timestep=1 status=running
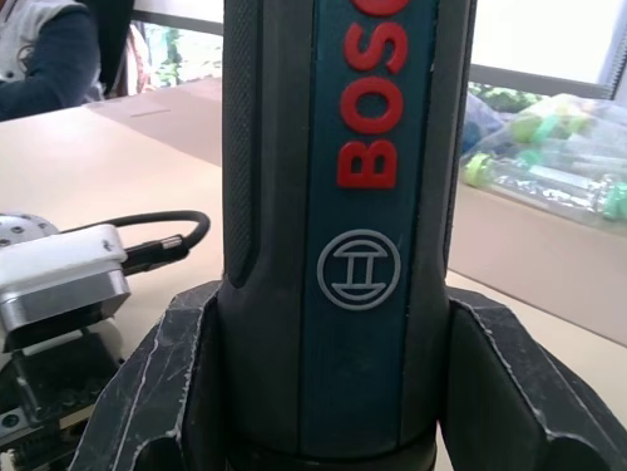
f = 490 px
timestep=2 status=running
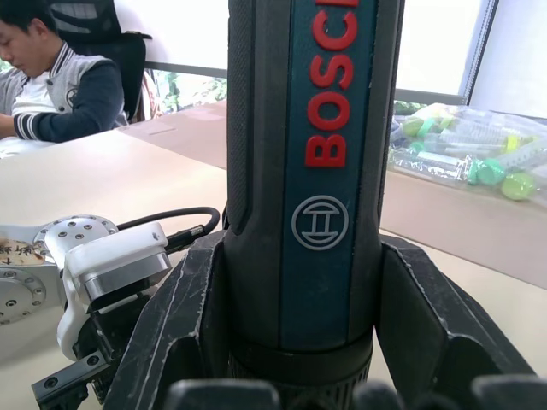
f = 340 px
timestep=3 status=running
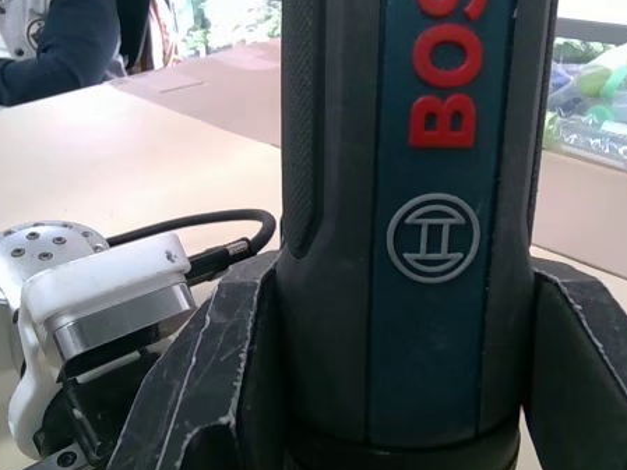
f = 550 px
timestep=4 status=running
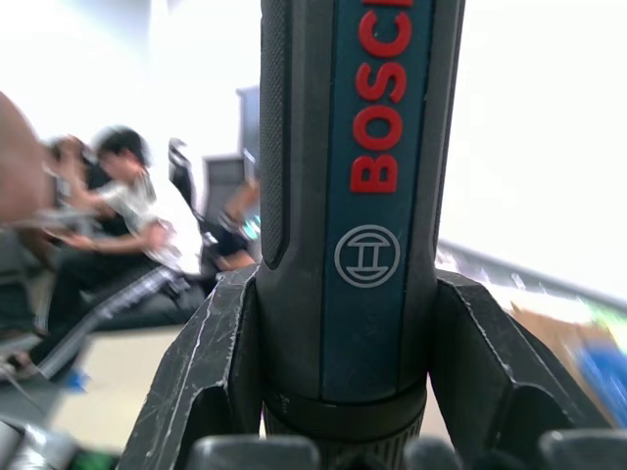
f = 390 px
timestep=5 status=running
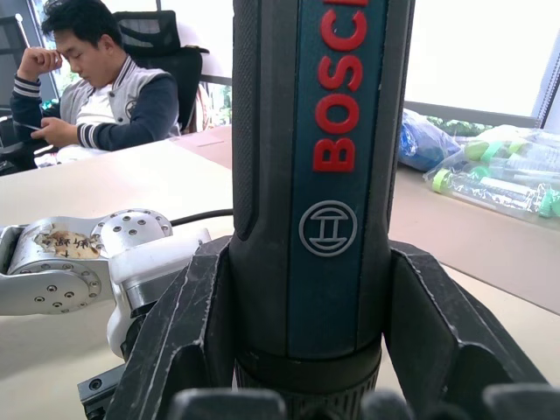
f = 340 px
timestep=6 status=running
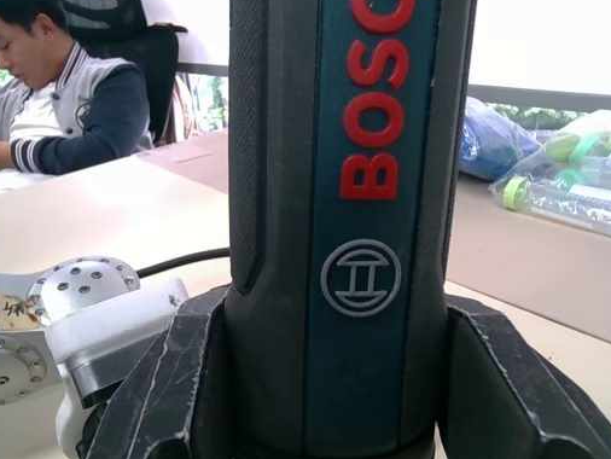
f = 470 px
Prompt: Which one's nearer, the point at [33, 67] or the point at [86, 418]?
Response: The point at [86, 418]

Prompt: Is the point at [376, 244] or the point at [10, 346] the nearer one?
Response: The point at [376, 244]

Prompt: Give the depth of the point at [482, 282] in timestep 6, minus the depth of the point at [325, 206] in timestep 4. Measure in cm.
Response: 30.6 centimeters

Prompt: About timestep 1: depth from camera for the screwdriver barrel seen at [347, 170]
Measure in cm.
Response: About 6.4 centimeters

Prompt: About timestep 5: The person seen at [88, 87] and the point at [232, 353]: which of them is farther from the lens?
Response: The person seen at [88, 87]

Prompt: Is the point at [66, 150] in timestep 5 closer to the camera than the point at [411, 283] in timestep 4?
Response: No

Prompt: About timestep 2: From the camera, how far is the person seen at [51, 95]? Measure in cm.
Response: About 114.5 centimeters

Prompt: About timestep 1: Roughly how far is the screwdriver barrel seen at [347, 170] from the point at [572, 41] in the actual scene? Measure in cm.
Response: About 86.0 centimeters

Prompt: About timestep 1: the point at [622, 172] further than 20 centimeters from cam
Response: Yes

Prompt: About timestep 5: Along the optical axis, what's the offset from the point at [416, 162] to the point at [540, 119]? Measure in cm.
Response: About 18.9 centimeters

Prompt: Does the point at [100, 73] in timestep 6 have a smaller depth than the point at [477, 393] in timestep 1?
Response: No

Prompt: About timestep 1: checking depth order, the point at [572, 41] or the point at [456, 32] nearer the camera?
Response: The point at [456, 32]

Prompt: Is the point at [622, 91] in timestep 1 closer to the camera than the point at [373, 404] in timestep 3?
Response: No

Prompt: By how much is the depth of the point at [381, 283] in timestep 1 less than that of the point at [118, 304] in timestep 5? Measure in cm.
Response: 11.0 centimeters

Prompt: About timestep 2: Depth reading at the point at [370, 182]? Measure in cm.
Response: About 6.8 centimeters

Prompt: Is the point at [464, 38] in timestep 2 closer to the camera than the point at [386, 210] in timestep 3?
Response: No

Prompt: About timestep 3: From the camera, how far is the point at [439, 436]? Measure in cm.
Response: About 7.5 centimeters

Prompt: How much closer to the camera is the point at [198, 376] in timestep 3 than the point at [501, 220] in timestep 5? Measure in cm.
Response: 35.1 centimeters

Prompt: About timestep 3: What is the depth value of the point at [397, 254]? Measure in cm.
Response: About 6.6 centimeters

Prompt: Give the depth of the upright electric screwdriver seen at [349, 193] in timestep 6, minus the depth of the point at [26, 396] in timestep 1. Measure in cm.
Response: -10.1 centimeters

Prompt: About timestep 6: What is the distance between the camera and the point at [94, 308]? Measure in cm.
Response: About 15.7 centimeters

